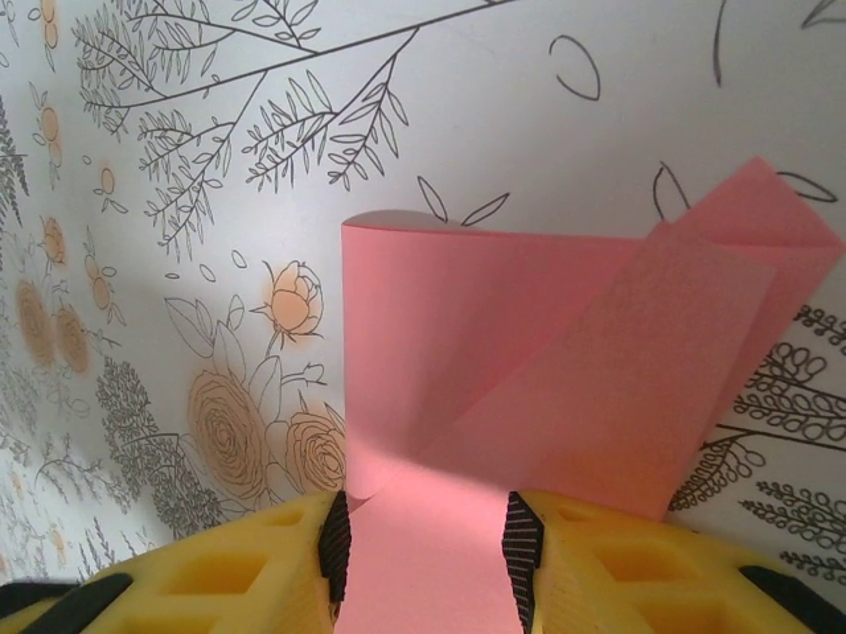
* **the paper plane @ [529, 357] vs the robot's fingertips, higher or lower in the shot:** Higher
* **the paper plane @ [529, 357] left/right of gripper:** Right
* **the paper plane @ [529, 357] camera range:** 3 inches
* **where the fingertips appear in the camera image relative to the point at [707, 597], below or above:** Above
